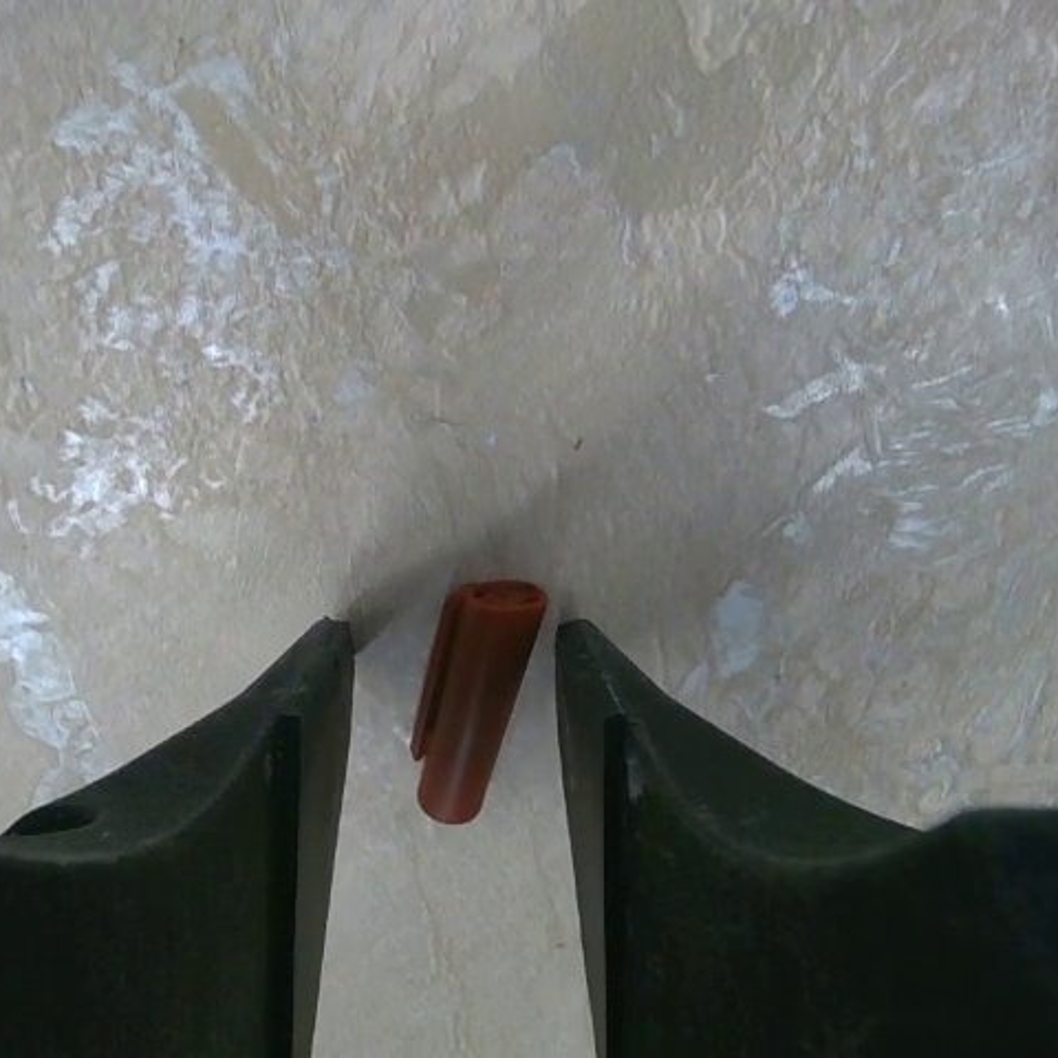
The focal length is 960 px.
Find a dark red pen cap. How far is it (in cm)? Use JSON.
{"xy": [494, 611], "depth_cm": 14.1}
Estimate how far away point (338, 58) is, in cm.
12.1
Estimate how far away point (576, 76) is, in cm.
12.1
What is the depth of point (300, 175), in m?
0.127
